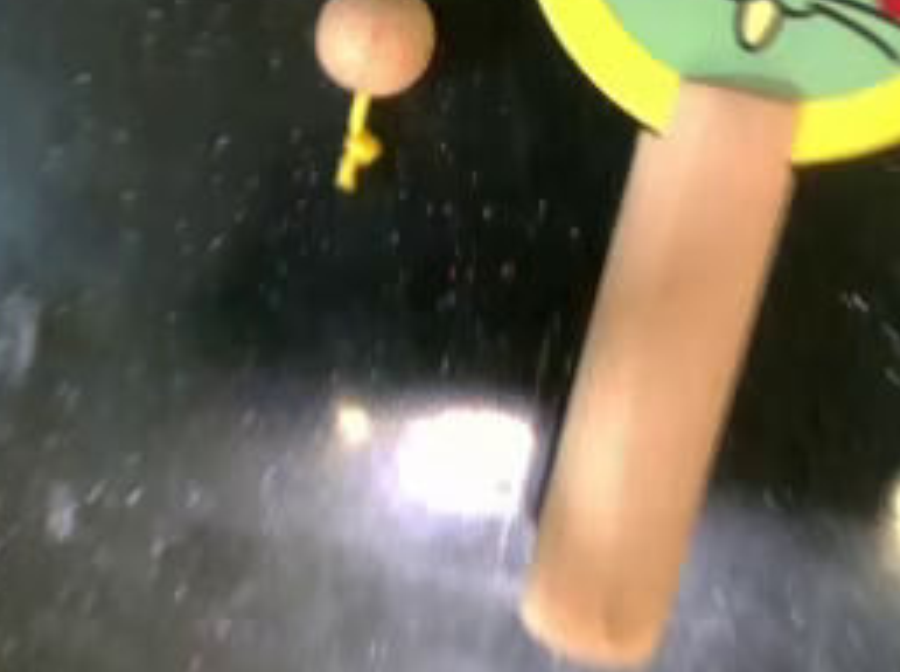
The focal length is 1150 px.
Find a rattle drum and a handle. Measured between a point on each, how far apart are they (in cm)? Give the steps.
Rattle drum: at (716, 103), depth ~ 10.4 cm
Handle: at (656, 400), depth ~ 10.9 cm
Difference in the image plane ~ 2.8 cm
Depth difference = 10.9 - 10.4 = 0.5 cm
Total distance = sqrt(difference in the image plane**2 + depth difference**2) = sqrt(2.8**2 + 0.5**2) = 2.8 cm
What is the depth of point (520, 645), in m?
0.137
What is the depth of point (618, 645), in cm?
11.5
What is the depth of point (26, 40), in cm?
12.9
